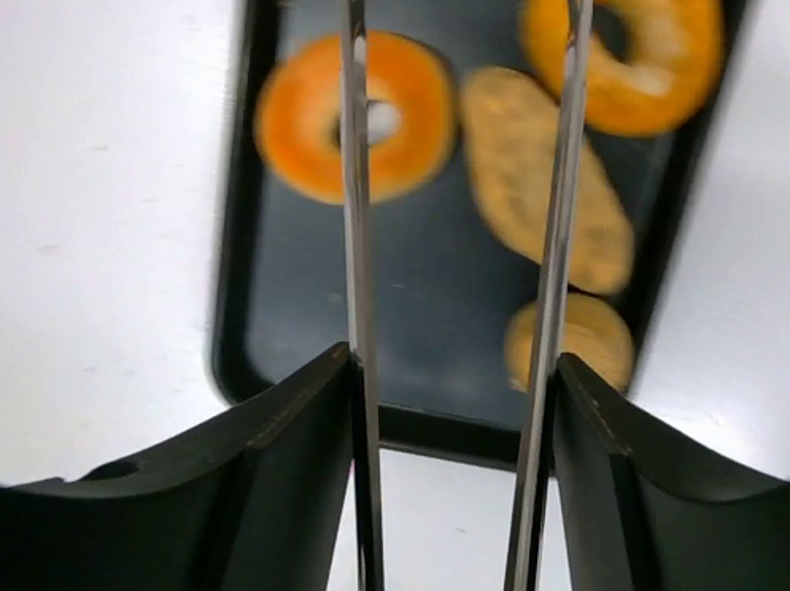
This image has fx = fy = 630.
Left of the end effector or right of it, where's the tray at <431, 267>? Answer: Left.
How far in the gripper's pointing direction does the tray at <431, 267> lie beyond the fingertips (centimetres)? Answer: 15.4 centimetres.
